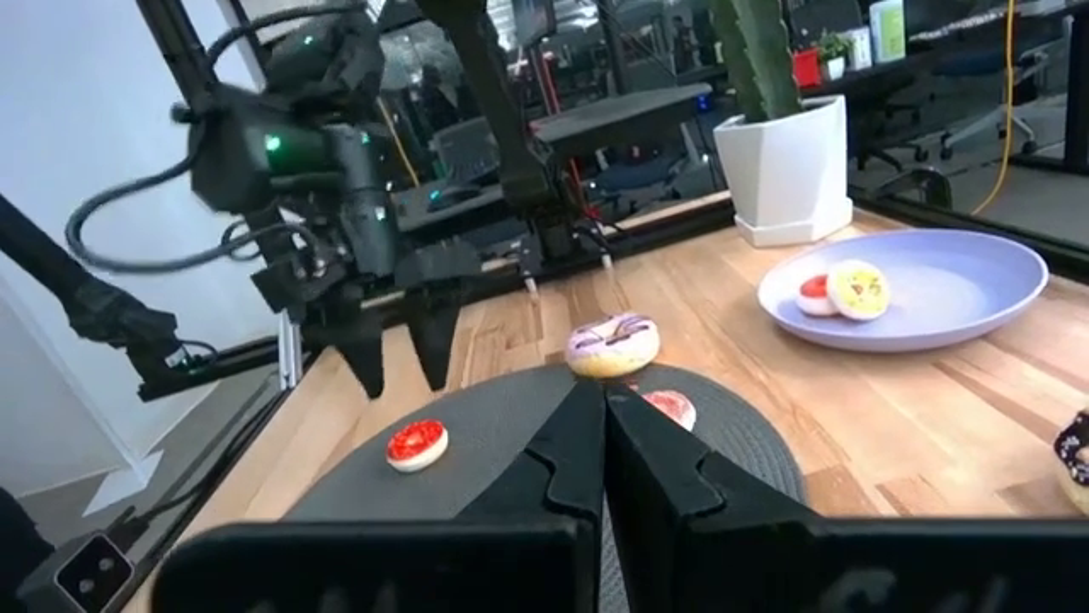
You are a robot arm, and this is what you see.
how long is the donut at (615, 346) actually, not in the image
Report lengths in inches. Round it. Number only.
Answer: 3
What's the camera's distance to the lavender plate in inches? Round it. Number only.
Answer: 17
